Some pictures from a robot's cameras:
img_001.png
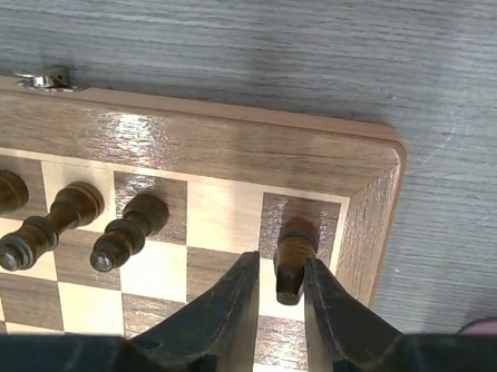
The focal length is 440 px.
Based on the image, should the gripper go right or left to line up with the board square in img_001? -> left
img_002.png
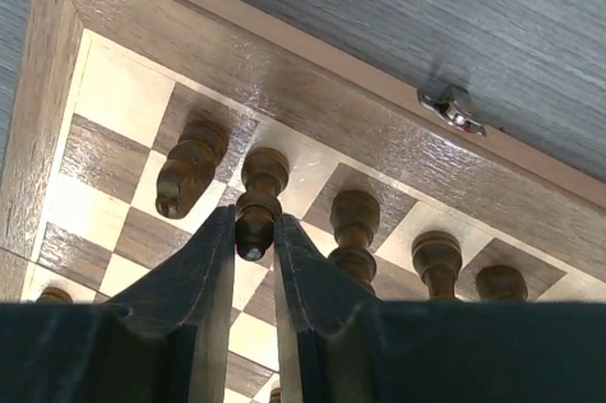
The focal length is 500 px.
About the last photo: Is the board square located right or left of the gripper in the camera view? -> left
